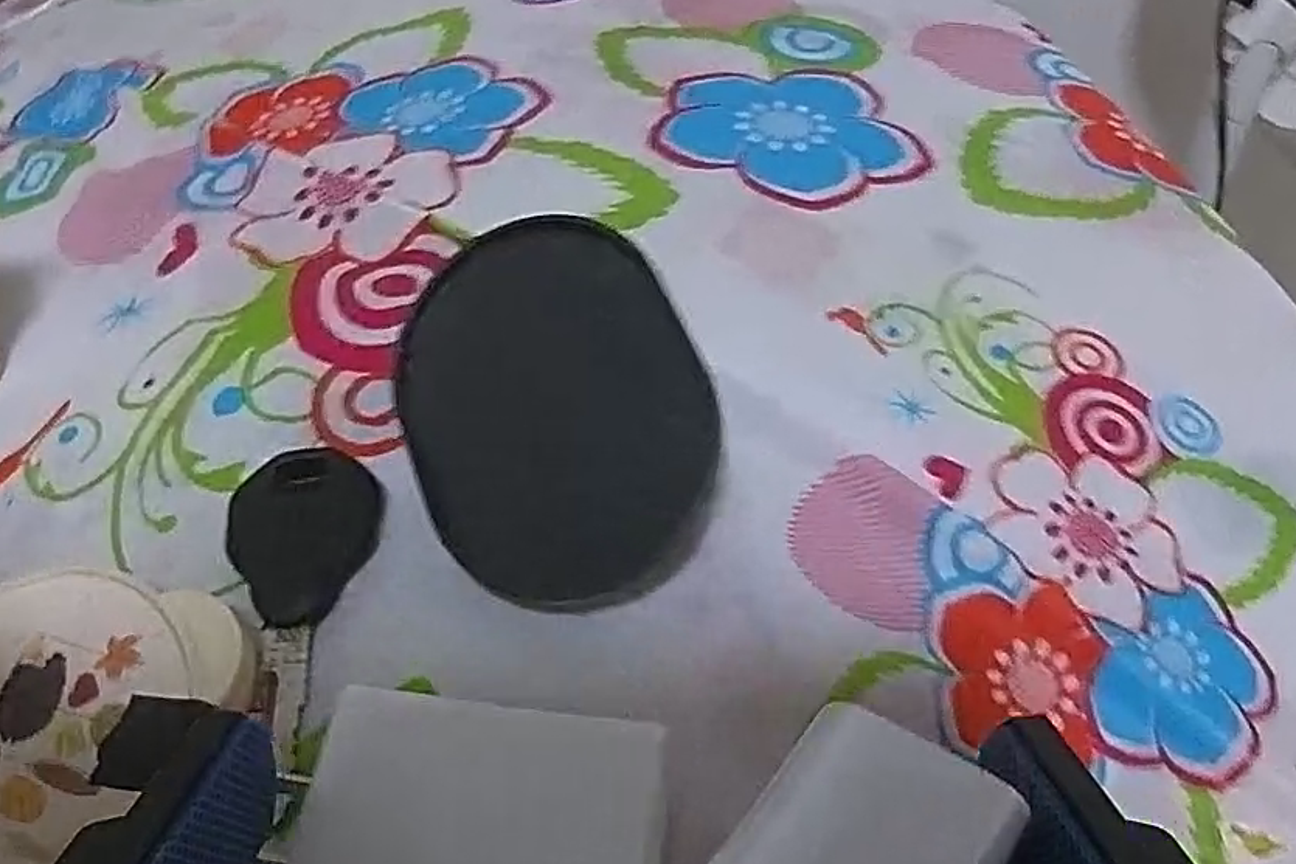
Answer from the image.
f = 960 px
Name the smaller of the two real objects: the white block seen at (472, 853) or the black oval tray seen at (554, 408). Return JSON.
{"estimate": "white block"}
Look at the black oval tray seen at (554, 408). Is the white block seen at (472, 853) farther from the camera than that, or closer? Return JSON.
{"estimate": "closer"}
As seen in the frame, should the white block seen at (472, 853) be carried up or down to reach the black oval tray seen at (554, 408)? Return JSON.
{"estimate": "up"}
